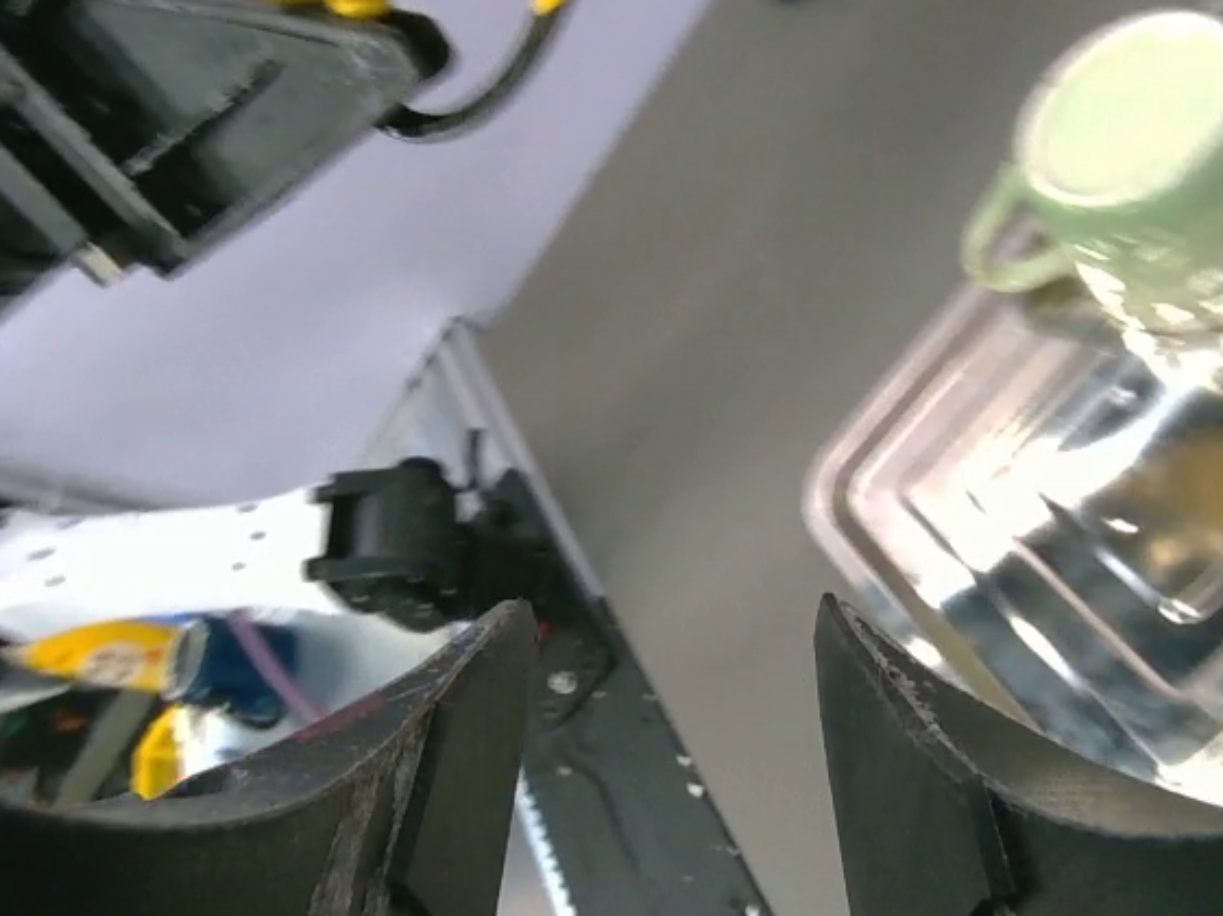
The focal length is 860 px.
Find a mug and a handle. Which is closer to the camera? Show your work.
Mug: at (1165, 177), depth ≈ 27.2 cm
Handle: at (1030, 271), depth ≈ 38.3 cm
Compare the depths: 27.2 < 38.3
Answer: mug
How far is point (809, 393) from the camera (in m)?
0.47
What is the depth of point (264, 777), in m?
0.07
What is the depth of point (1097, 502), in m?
0.35
